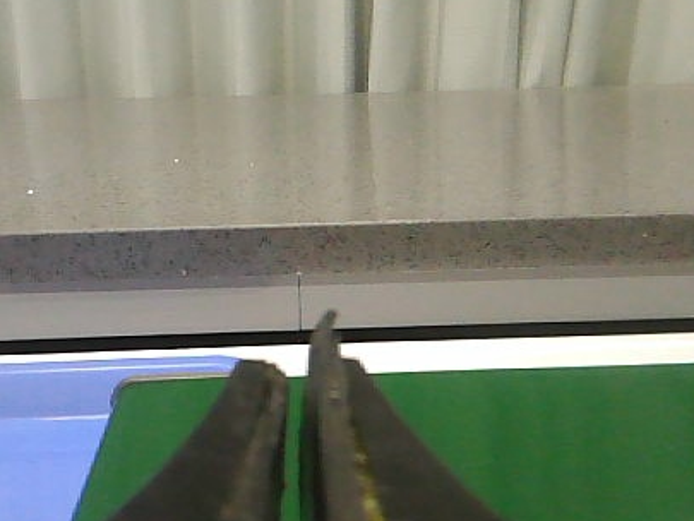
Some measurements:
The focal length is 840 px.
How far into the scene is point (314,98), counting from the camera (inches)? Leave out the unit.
45.5
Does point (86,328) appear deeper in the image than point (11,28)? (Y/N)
N
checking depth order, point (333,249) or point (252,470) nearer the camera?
point (252,470)
